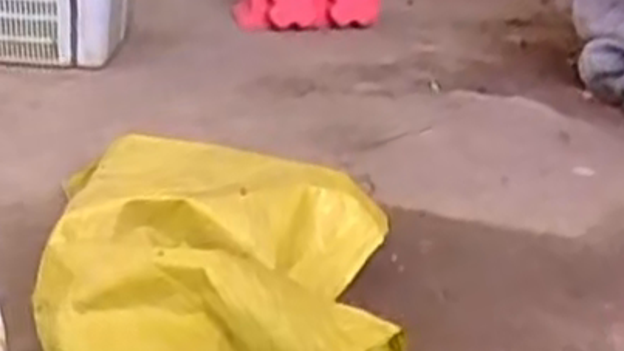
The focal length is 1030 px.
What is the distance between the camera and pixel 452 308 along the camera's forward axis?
4.715 feet

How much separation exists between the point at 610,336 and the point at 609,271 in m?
0.185

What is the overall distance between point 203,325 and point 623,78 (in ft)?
4.037

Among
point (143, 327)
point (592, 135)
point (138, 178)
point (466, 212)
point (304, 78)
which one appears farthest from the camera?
point (304, 78)

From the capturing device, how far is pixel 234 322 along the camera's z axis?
3.838 ft

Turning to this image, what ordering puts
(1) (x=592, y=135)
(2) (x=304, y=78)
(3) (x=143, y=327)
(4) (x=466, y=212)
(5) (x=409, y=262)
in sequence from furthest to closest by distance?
(2) (x=304, y=78) → (1) (x=592, y=135) → (4) (x=466, y=212) → (5) (x=409, y=262) → (3) (x=143, y=327)

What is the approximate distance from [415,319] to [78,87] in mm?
954

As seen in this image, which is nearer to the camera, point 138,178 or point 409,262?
point 138,178

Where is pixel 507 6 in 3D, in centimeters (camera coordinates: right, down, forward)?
(50.8, -44.2, 278.8)

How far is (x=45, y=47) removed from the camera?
2.139 meters

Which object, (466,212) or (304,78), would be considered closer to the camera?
(466,212)

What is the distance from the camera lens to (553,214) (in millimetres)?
1674

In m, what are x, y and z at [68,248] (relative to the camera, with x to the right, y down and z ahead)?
(-0.288, 0.086, 1.202)

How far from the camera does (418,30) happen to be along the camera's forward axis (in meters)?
2.487

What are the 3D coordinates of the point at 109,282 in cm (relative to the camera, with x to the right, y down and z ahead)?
(-22.8, 12.0, 114.5)

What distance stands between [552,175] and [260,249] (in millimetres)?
701

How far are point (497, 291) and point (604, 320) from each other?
146 mm

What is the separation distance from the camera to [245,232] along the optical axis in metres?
1.308

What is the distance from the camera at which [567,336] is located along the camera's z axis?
1.378 meters

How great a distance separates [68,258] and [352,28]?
4.541 ft

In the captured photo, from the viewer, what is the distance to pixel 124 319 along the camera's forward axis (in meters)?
1.153

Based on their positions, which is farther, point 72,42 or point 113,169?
point 72,42

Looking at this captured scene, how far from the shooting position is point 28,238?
1.535 meters
